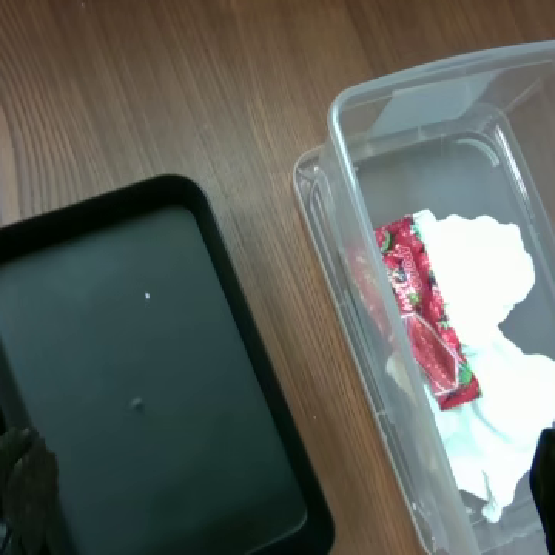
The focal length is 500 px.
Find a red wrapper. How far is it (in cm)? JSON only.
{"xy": [438, 355], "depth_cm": 34.4}
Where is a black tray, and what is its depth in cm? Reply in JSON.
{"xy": [93, 333], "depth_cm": 34.8}
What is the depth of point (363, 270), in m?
0.33
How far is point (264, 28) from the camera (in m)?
0.40
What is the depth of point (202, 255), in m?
0.37
